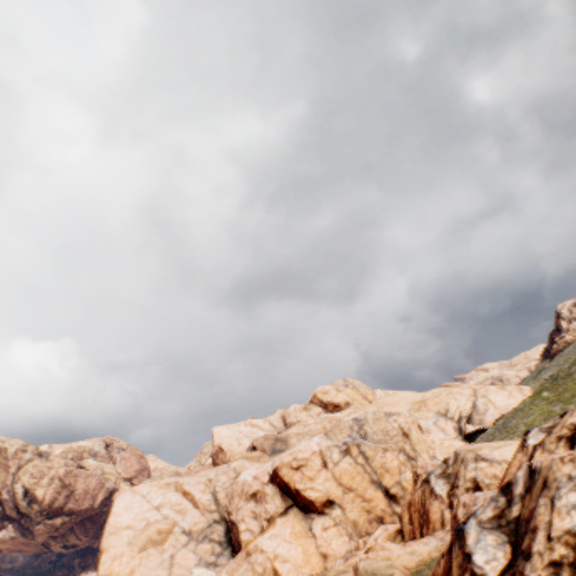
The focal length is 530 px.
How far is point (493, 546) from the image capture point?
1780cm

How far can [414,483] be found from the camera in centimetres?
5404

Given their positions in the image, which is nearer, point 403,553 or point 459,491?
point 403,553

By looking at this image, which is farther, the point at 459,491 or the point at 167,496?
the point at 167,496

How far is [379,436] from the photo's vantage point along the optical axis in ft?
226

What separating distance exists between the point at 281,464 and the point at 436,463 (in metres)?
22.1

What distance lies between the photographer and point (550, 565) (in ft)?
46.4

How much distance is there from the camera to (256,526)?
63782mm

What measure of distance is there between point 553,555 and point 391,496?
173 ft

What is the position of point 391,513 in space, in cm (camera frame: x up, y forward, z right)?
(-2862, 6251, 1297)

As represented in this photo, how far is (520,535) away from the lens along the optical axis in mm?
16932

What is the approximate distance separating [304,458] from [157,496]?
24229mm

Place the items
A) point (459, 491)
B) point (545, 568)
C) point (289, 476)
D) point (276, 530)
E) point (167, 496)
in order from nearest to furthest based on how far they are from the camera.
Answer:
1. point (545, 568)
2. point (459, 491)
3. point (276, 530)
4. point (289, 476)
5. point (167, 496)

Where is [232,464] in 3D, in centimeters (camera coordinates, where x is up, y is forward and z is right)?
(-2685, 7581, -814)

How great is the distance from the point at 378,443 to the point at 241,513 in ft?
66.5

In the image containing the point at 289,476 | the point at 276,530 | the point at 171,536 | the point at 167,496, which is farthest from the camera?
the point at 167,496

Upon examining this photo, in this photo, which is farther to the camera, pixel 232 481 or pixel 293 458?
pixel 232 481

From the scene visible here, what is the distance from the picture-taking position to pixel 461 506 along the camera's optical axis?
2520 cm

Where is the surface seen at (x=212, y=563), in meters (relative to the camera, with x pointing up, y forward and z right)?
(-37.60, 66.83, -10.17)

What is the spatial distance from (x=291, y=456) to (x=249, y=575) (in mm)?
15858

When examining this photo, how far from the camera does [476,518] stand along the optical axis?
19.3 metres

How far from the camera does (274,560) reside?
186 ft

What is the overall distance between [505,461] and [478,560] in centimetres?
2769
